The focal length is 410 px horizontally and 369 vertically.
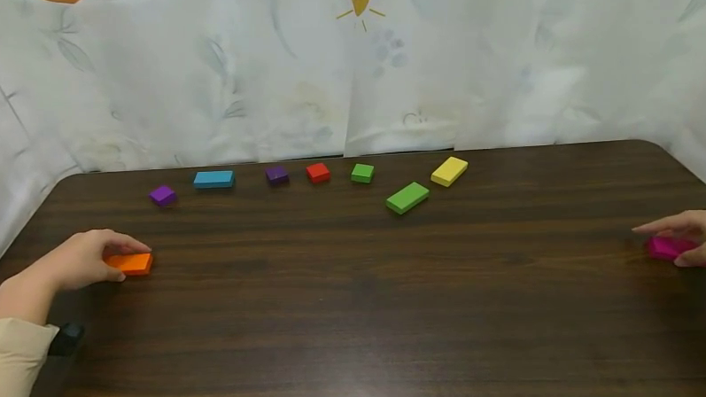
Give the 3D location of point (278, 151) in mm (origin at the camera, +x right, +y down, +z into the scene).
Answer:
(-130, -91, 698)

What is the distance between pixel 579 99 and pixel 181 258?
0.656 m

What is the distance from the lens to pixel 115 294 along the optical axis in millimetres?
501

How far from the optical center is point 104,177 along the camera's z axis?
681 mm

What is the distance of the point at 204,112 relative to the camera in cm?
61.8

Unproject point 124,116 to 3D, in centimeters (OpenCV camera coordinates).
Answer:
(-35.7, -14.1, 60.0)

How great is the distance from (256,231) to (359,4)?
364 millimetres

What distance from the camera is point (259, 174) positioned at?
0.679 meters

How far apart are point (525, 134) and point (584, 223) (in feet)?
0.657

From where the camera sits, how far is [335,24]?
1.808 feet

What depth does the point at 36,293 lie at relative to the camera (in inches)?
14.86

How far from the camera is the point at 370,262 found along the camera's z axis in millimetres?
534

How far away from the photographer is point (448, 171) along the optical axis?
0.648 metres

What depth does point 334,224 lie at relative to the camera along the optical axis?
60.2 centimetres

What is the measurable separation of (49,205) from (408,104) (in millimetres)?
605

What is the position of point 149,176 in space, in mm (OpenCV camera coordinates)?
(-358, -43, 688)

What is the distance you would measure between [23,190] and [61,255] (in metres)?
0.261
